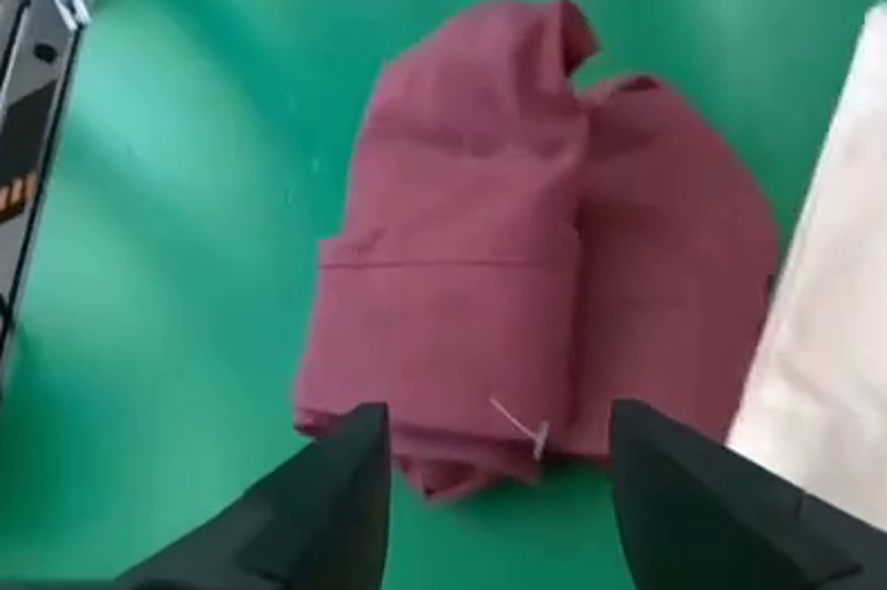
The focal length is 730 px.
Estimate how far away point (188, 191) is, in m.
0.344
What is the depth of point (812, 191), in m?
0.198
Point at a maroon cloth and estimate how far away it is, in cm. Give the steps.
Position in the image: (552, 253)
Edge pixels: (349, 203), (759, 328)
Apparent span = sqrt((759 - 349)^2 + (328 - 203)^2) = 429 px
Physical span: about 11.9 cm
Depth = focal length * physical span / apparent span = 730 * 11.9 / 429 = 20.2 cm
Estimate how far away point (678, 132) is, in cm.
21.2
